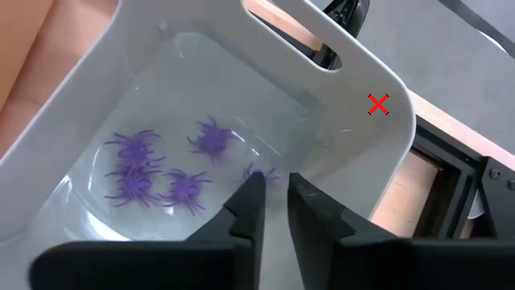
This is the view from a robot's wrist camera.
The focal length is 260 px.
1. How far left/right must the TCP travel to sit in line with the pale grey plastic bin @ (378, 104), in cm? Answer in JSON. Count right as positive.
{"right_cm": 4.8}
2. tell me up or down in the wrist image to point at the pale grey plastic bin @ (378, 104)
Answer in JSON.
{"answer": "up"}
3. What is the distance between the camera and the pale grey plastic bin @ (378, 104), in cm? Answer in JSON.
{"answer_cm": 12.4}
